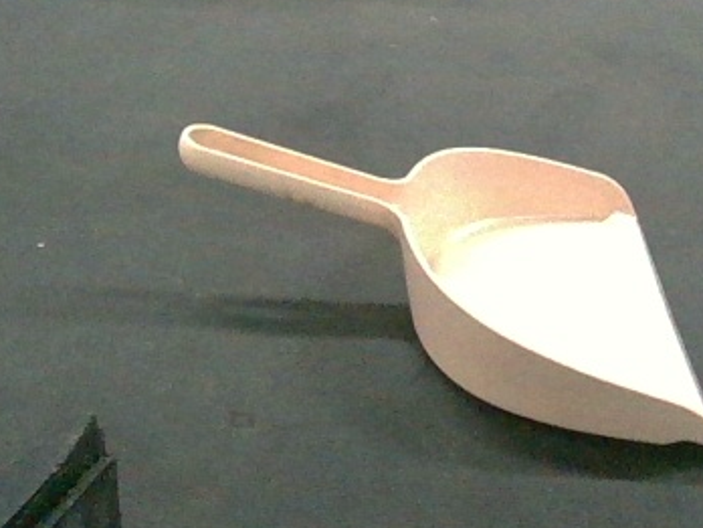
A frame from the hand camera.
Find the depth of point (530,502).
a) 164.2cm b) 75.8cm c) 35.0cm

c

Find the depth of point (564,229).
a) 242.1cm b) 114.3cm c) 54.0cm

c

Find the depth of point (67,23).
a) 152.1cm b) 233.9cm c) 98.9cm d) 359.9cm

c

